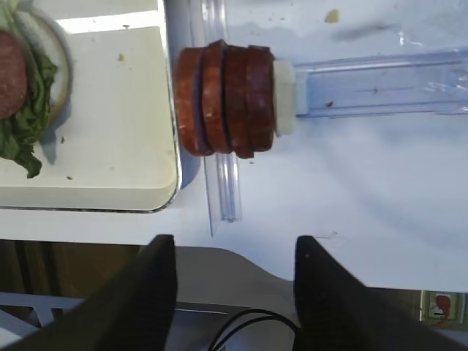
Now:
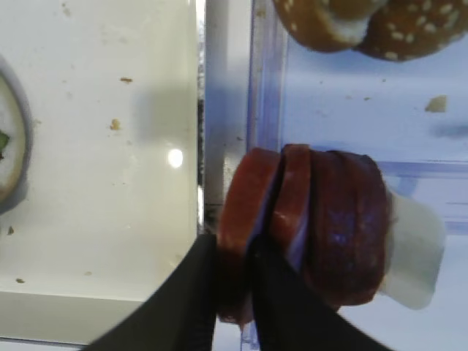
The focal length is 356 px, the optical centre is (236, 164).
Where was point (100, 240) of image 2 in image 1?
[118, 143]
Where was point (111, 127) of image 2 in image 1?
[119, 59]
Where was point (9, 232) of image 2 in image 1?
[62, 141]
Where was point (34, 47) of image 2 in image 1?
[71, 11]
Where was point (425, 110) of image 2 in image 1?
[325, 21]
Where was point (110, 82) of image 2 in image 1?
[116, 28]
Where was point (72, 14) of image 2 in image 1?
out of view
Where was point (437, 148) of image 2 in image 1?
[338, 50]
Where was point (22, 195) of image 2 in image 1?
[68, 114]
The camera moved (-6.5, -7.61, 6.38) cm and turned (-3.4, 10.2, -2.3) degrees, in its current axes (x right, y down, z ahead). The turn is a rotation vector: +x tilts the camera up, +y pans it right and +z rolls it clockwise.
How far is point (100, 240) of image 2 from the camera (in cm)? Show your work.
Same point in image 1: (118, 143)
Lens distortion: small
Without the rotation = (118, 143) rotated by (3.4, -10.2, 2.3) degrees = (43, 113)
Parallax in y = 113 − 240 = -127 px
Pixels from centre = 113 − 164 = -51 px
Depth = (focal length × move down − pixels from centre × move ahead) / parallax = (356 × (-7.61) − (-51) × 6.38) / (-127) = (-2709.16 − (-325.38)) / (-127) = -2383.78 / (-127) = 18.8 cm
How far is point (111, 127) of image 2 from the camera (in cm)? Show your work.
Same point in image 1: (119, 59)
Lens distortion: small
Without the rotation = (119, 59) rotated by (3.4, -10.2, 2.3) degrees = (46, 20)
Parallax in y = 20 − 127 = -107 px
Pixels from centre = 20 − 164 = -144 px
Depth = (focal length × move down − pixels from centre × move ahead) / parallax = (356 × (-7.61) − (-144) × 6.38) / (-107) = (-2709.16 − (-918.72)) / (-107) = -1790.44 / (-107) = 16.7 cm
